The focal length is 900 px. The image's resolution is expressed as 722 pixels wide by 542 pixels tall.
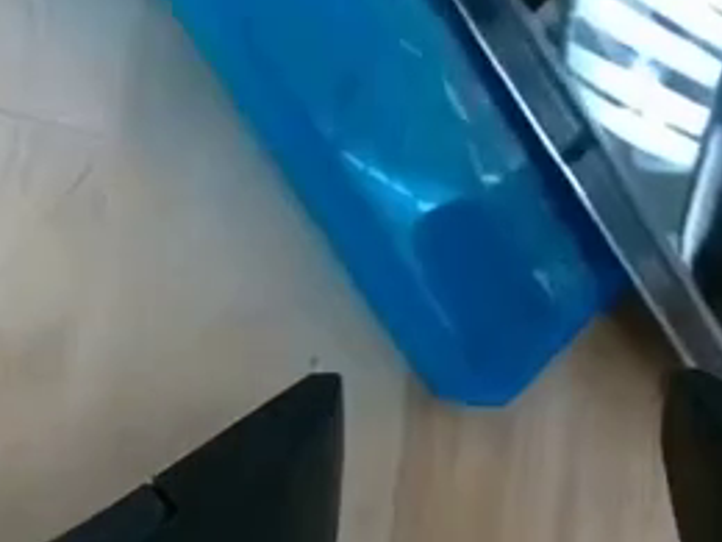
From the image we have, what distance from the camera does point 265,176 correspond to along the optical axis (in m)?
0.121

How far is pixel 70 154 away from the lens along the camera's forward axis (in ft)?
0.371

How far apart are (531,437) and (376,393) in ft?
0.081

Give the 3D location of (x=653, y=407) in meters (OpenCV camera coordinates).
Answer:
(0.045, 0.021, 0.136)

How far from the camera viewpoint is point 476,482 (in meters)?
0.124

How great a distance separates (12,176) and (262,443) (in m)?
0.050

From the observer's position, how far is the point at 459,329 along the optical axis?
0.367 ft

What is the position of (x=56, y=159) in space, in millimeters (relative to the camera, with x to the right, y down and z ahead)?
(-37, -14, 113)

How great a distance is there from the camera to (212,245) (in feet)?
0.385

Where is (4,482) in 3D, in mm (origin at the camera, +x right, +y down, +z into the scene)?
(-40, 24, 105)

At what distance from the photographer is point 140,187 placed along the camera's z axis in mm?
115

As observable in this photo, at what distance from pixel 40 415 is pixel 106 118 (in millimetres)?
37

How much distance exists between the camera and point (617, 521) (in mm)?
131

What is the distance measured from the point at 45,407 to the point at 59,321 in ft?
0.033

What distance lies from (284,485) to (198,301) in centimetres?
4.1

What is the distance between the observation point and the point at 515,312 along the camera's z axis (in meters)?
0.115

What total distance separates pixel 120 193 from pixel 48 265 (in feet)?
0.041

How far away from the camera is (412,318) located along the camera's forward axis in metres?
0.114
